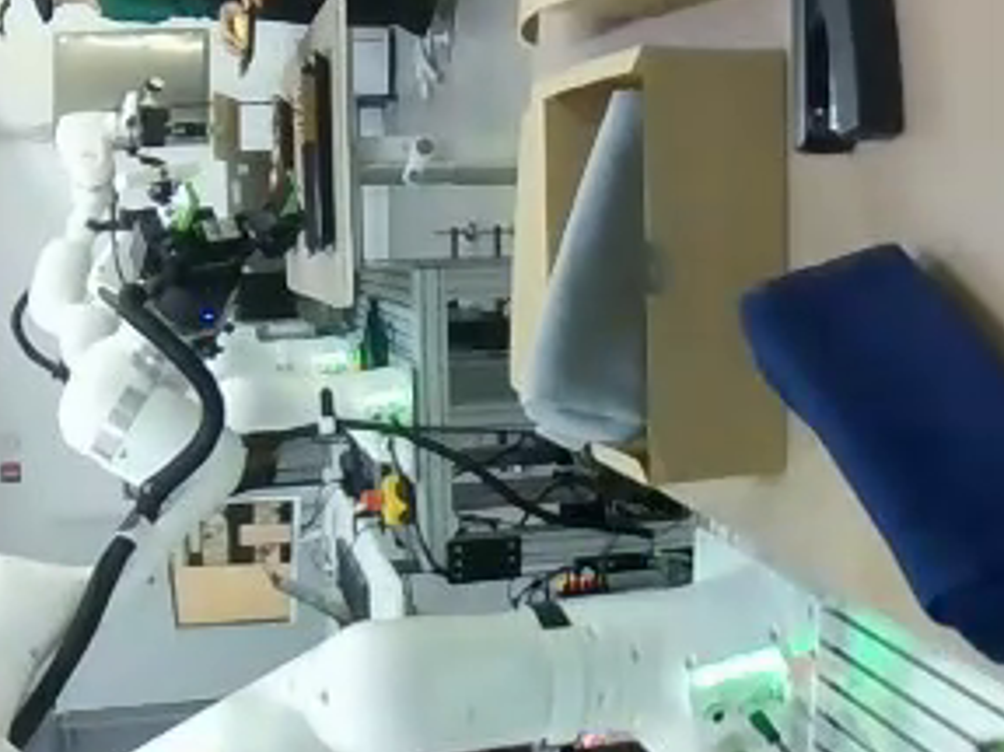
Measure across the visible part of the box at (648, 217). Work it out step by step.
Physical size ≈ 23.3 cm
Opposite edges: (648, 50), (648, 480)
Apparent size = 480 − 50 = 430 px
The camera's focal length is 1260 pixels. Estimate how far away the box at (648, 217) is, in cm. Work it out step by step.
Depth = focal length × physical size / apparent size = 1260 × 23.3 / 430 = 68.3 cm
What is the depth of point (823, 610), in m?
0.937
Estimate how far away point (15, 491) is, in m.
5.327
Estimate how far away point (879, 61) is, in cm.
55.6
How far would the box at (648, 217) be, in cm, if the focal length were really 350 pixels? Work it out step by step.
Depth = focal length × physical size / apparent size = 350 × 23.3 / 430 = 19.0 cm
